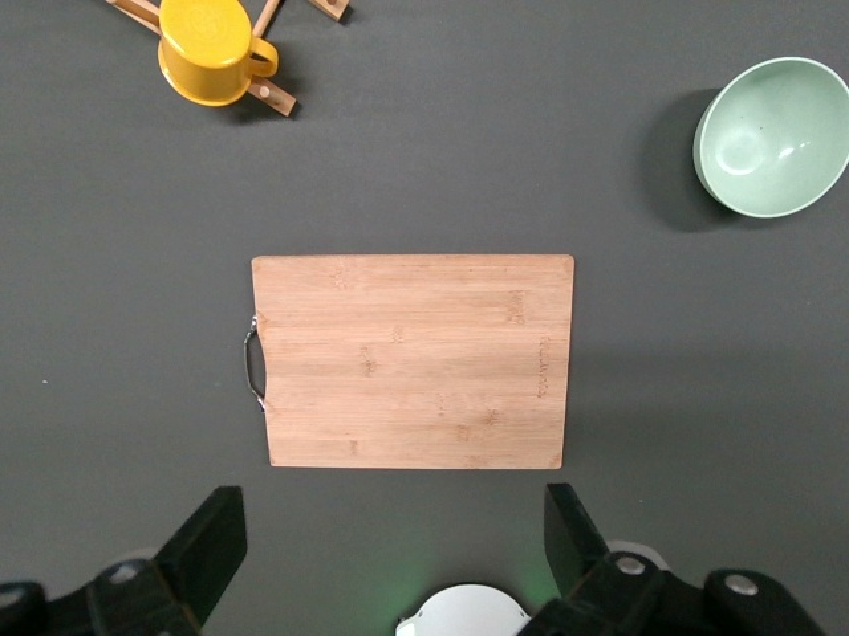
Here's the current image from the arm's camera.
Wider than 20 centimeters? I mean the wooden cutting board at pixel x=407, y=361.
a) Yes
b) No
a
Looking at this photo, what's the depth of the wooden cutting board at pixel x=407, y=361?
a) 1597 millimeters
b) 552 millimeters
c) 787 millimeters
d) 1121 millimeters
b
